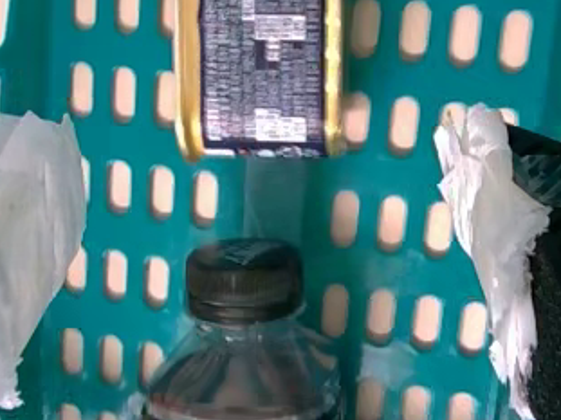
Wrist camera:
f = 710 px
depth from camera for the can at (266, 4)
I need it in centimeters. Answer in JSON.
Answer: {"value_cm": 20.3}
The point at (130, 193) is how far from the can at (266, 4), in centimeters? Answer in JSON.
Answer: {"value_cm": 11.3}
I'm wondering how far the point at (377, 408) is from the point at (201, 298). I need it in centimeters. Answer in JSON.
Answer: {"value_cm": 9.9}
